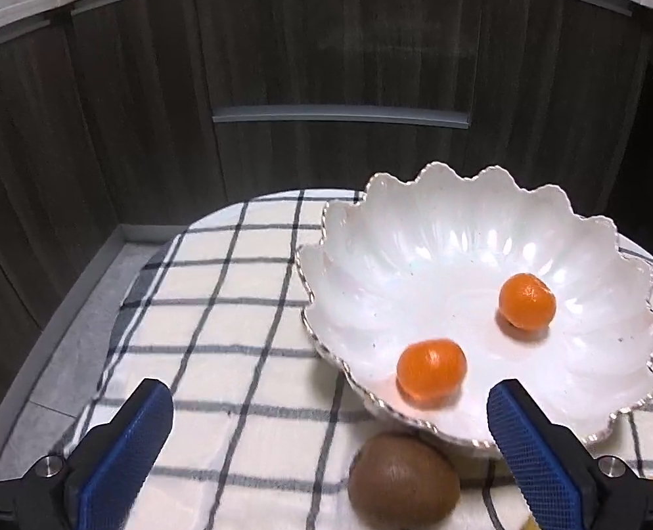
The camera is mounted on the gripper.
Question: does the camera sit more than 30 cm from the spot at (529, 113)
1. No
2. Yes
Answer: 2

Question: Depth to the spot at (179, 210), please.
1. 107.9 cm
2. 199.7 cm
Answer: 1

Question: Of the two, the spot at (374, 137) and the spot at (508, 270), which is closest to the camera?
1. the spot at (508, 270)
2. the spot at (374, 137)
Answer: 1

Question: I want the one farther from the camera, the spot at (402, 129) or the spot at (335, 266).
1. the spot at (335, 266)
2. the spot at (402, 129)
Answer: 2

Question: Estimate the distance between the camera and the spot at (169, 185).
1. 308.2 cm
2. 102.5 cm
3. 177.8 cm
Answer: 2

